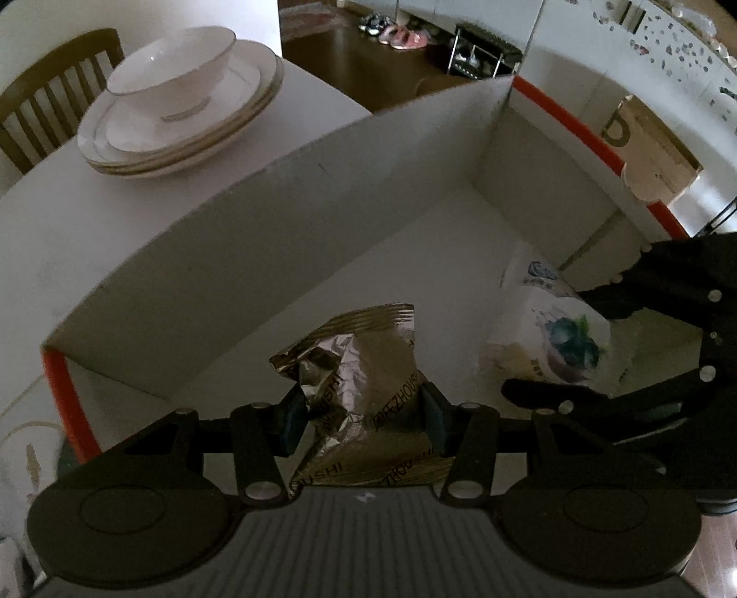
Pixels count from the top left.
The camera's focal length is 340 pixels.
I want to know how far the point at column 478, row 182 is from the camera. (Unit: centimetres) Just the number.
23.5
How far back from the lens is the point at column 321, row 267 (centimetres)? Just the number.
18.8
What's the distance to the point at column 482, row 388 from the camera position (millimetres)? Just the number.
180
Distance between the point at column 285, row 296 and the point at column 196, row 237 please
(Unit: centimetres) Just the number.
7.5
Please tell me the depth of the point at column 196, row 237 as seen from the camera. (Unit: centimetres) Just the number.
11.5
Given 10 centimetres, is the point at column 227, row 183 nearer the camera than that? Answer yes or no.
No.
